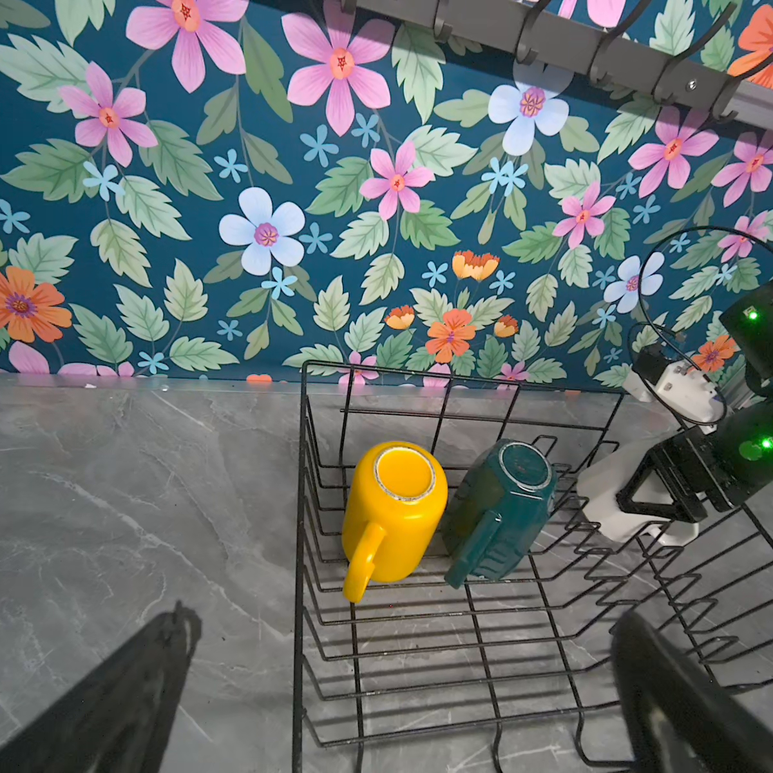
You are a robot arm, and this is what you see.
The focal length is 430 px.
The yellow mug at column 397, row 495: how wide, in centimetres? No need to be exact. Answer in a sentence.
Measured across, the yellow mug at column 397, row 495 comes to 7 centimetres.
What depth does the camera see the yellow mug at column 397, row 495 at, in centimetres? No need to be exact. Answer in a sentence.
From the lens, the yellow mug at column 397, row 495 is about 34 centimetres away.
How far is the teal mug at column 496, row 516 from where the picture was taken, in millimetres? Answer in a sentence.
The teal mug at column 496, row 516 appears at a camera distance of 356 millimetres.
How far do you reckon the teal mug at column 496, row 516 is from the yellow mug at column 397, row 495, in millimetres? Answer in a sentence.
Going straight from the teal mug at column 496, row 516 to the yellow mug at column 397, row 495 covers 87 millimetres.
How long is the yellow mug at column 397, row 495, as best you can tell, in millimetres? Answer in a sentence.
In the real world, the longest dimension of the yellow mug at column 397, row 495 is about 116 millimetres.
